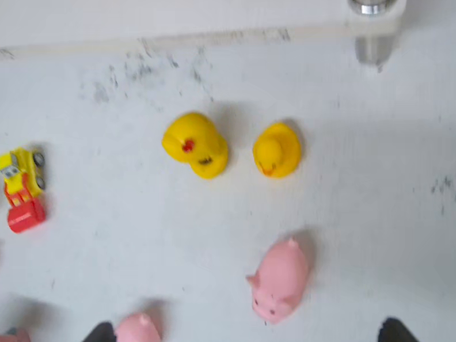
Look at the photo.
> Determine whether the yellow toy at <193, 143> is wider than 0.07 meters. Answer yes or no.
no
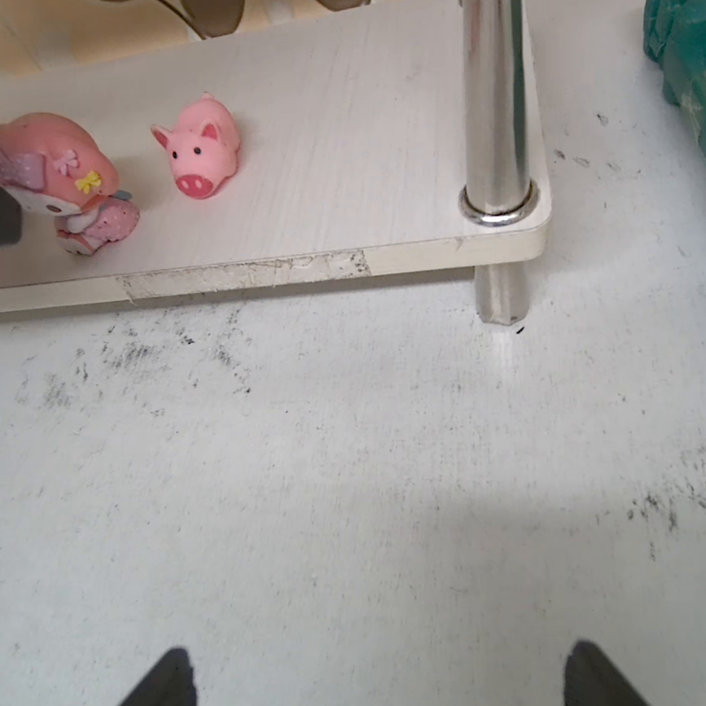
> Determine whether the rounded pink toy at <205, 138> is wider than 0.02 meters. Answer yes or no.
yes
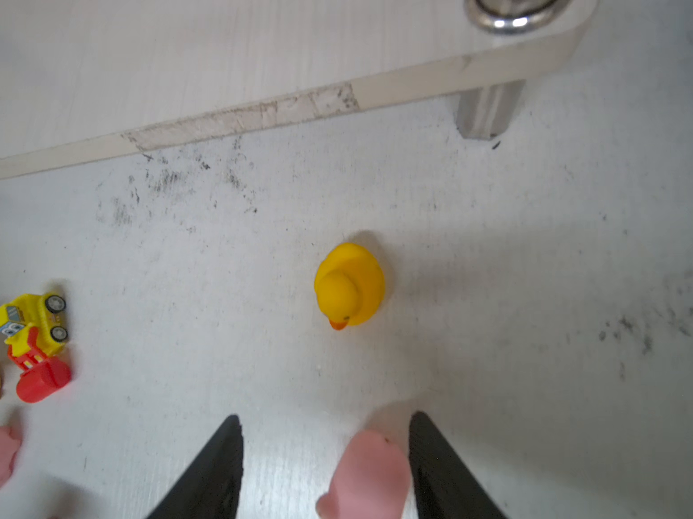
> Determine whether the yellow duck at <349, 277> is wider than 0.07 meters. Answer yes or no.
no
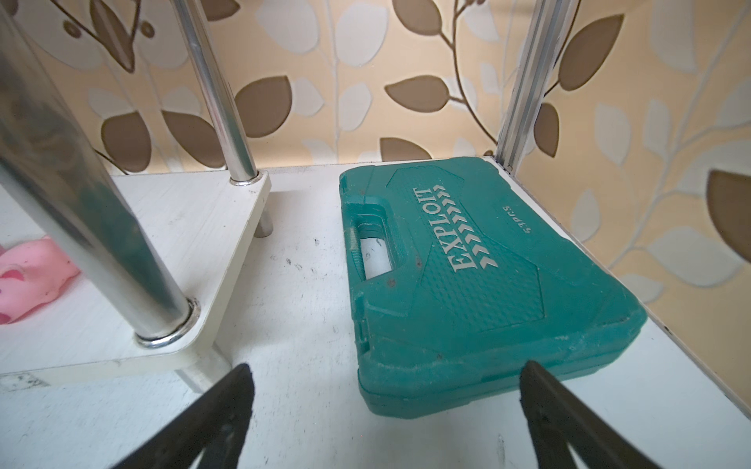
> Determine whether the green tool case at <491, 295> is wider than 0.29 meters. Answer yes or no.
no
